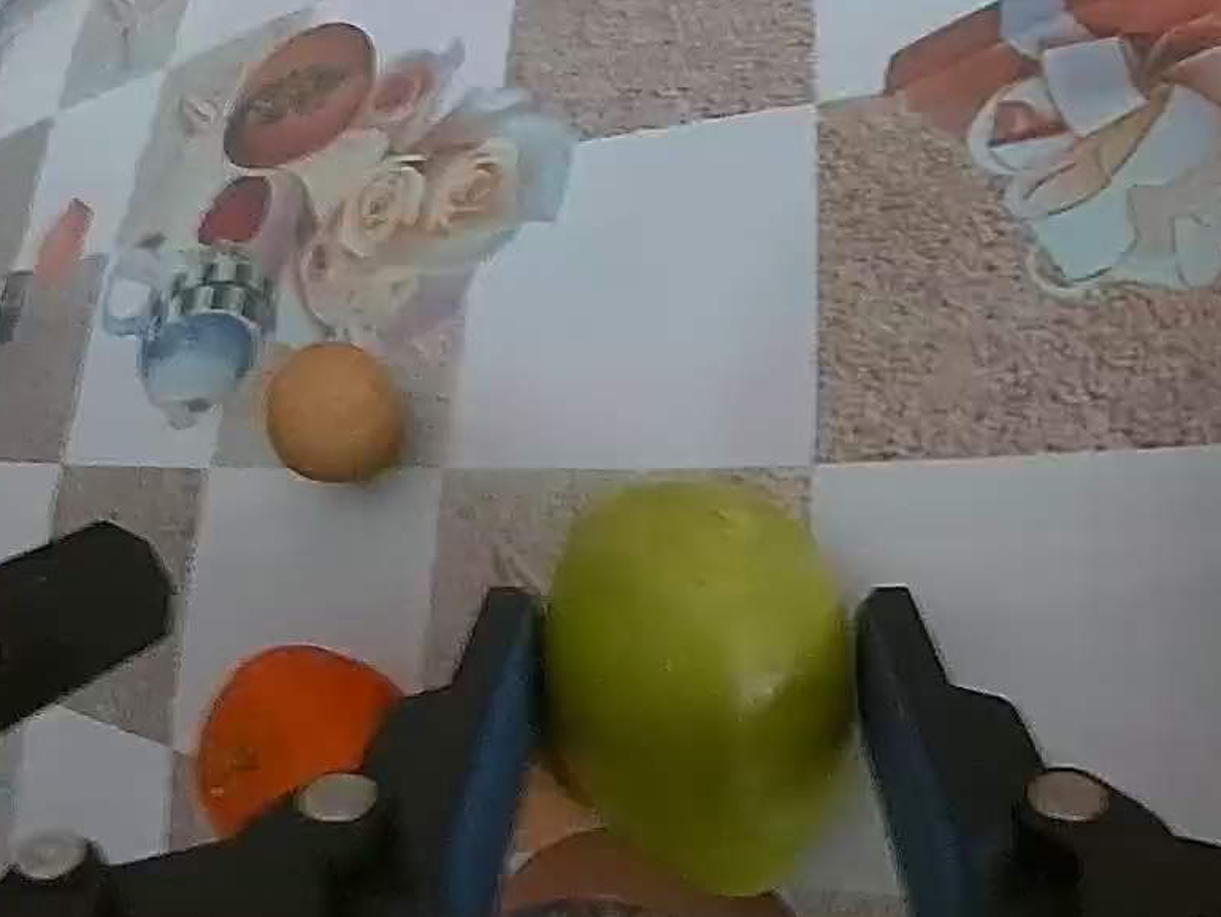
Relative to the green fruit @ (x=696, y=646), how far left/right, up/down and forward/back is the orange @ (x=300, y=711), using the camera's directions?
5.8 cm to the left, then 2.0 cm down, then 2.4 cm forward
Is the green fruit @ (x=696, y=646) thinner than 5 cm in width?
Yes
